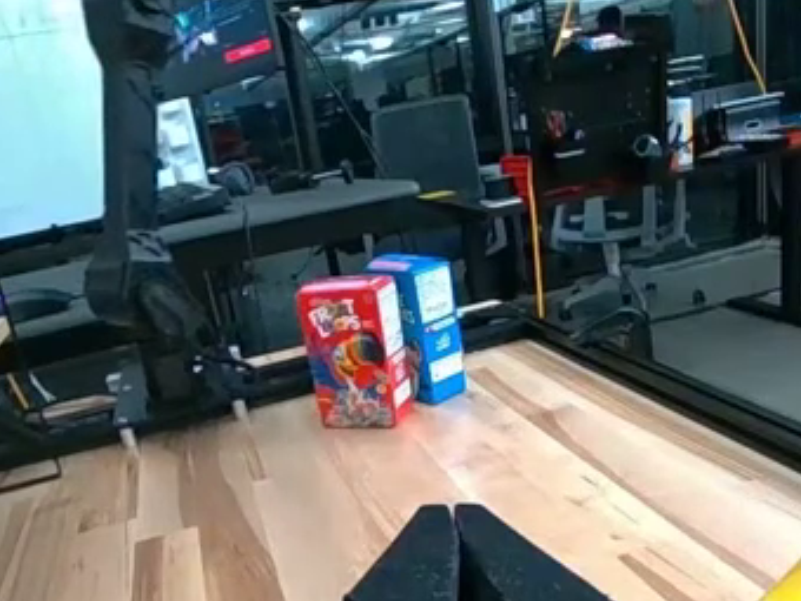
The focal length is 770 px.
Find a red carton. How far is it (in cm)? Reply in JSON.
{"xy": [349, 305], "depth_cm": 62.8}
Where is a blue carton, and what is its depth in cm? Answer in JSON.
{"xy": [422, 274], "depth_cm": 65.1}
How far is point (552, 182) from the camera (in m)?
2.420
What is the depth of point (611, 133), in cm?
239.8
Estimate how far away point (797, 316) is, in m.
3.203
